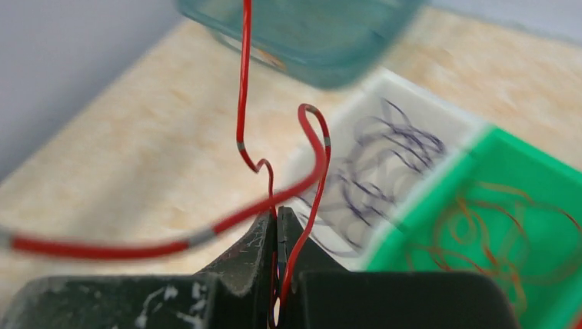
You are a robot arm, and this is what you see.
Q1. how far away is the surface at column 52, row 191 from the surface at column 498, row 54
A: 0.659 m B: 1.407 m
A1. A: 0.659 m

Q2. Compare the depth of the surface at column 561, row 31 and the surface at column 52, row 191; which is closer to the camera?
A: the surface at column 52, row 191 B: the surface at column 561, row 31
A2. B: the surface at column 561, row 31

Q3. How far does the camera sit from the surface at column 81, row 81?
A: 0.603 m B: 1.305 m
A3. A: 0.603 m

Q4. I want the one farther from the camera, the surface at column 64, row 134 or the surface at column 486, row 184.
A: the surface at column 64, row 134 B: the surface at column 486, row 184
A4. A: the surface at column 64, row 134

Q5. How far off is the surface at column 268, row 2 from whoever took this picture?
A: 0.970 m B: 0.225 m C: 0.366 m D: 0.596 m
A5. D: 0.596 m

